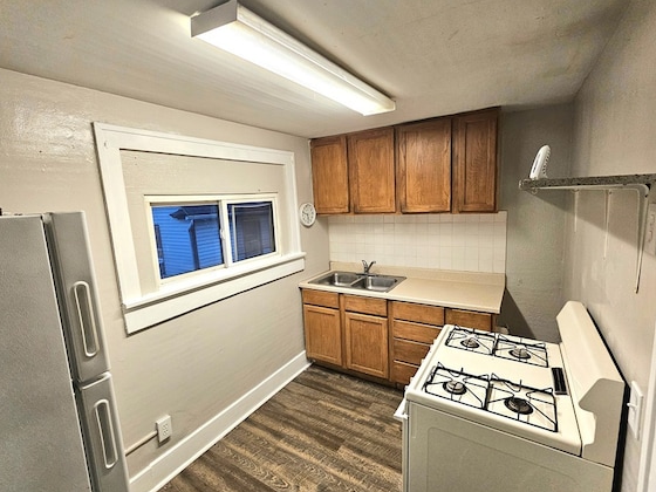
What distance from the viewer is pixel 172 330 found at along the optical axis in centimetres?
190

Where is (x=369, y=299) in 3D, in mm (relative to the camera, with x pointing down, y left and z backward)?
(463, -362, -2627)

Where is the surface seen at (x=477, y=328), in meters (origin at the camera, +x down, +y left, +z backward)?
(0.60, -1.09, -2.21)

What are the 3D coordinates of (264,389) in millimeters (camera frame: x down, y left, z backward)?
(1229, 547, -2598)

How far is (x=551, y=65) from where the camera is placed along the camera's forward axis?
1.46 metres

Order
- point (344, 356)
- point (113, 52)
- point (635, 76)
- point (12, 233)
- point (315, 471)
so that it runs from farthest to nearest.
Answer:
point (344, 356)
point (315, 471)
point (113, 52)
point (635, 76)
point (12, 233)

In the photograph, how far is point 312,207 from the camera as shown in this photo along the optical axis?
3078 mm

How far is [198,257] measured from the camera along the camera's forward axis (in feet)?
7.12

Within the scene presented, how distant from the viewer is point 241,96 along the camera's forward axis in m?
1.70

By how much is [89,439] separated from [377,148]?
2.55 metres

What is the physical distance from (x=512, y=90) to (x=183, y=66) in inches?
72.2

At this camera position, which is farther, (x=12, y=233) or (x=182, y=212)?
(x=182, y=212)

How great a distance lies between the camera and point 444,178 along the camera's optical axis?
2.43 m

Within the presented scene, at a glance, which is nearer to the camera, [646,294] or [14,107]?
[646,294]

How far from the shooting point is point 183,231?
81.8 inches

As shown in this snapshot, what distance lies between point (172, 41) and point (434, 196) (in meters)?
2.05

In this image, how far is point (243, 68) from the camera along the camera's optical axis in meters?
1.34

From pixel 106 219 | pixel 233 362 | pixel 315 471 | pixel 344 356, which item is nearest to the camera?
pixel 106 219

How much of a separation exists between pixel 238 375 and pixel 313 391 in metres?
0.71

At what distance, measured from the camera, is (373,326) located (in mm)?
2642

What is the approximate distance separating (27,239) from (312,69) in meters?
1.10

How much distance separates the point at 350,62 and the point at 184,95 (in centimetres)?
94

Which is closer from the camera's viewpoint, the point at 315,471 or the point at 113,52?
the point at 113,52
